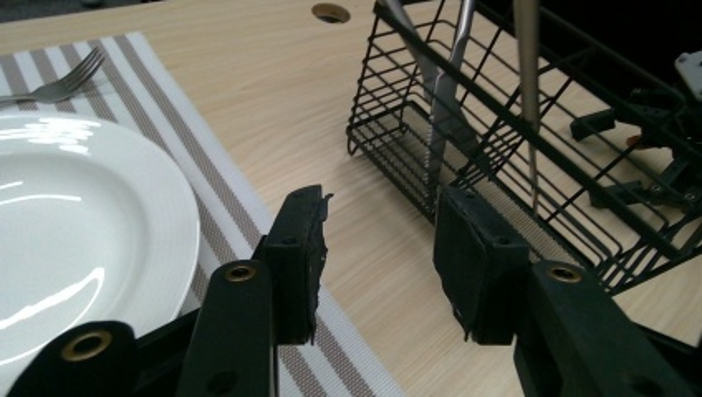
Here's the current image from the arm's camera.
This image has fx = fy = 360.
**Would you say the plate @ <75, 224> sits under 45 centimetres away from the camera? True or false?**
True.

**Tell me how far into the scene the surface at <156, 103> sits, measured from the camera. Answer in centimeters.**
About 30.9 centimetres.

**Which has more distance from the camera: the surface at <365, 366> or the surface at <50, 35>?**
The surface at <50, 35>.

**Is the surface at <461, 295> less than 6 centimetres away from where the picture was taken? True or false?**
False.

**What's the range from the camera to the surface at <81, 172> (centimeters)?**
About 23.6 centimetres.

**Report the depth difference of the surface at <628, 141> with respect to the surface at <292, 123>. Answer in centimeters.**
About 5.9 centimetres.

